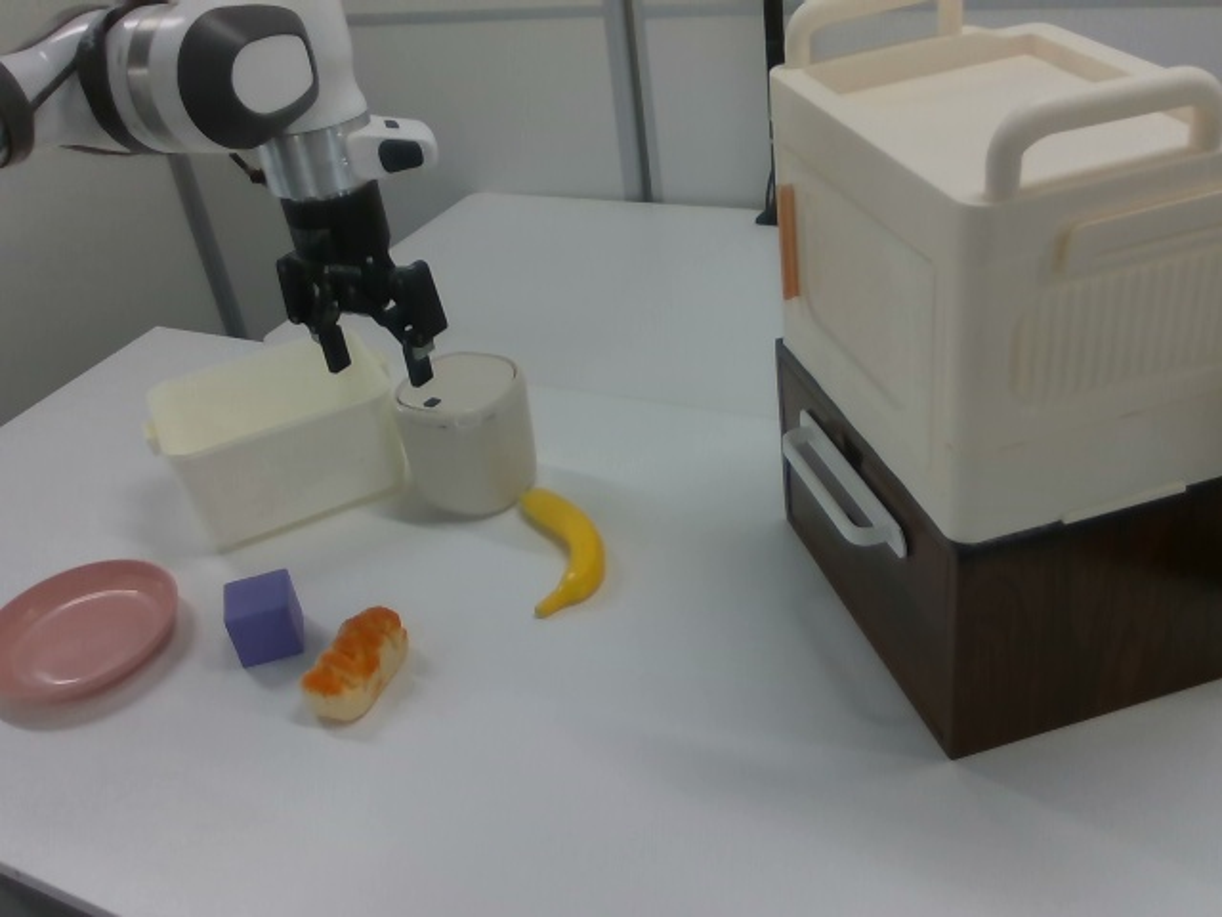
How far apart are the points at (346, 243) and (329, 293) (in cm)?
6.1
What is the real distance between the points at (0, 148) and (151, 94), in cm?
9.9
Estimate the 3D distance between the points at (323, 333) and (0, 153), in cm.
29.8
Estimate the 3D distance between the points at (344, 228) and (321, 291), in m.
0.07
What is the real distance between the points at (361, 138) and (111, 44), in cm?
17.5
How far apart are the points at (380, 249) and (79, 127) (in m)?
0.22
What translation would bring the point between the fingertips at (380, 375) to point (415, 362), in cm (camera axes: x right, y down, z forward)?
3.6, -0.8, -4.1
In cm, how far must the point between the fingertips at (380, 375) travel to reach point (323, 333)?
6.0
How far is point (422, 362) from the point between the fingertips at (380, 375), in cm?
6.1
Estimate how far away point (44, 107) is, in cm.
75.9
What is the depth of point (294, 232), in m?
0.89
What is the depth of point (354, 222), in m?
0.88
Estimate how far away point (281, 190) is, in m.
0.86
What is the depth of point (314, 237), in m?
0.88
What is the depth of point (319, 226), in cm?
87.3
